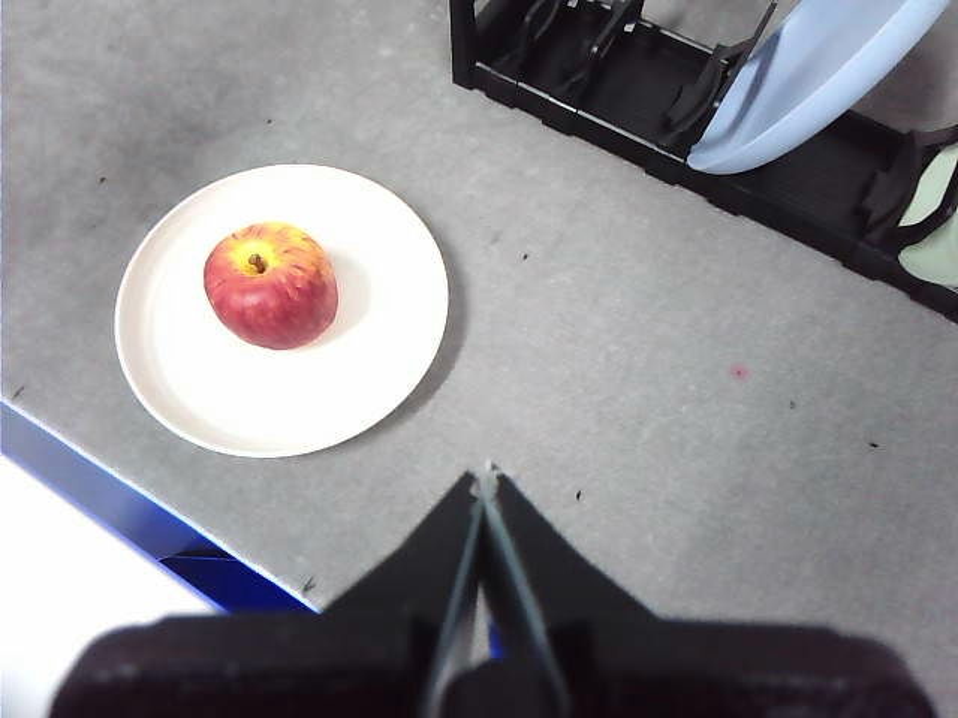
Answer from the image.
Would the apple at (267, 275) have to move leftward in the picture to reach its centre? Return JSON.
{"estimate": "no"}

If someone subtracted the length of the apple at (267, 275) from the length of the plate at (237, 397) and got a positive number, did they make an error? Return JSON.
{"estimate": "no"}

Suppose the picture is rotated 270 degrees counterclockwise. Is the apple at (267, 275) then in the top or bottom half? Return JSON.
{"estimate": "top"}

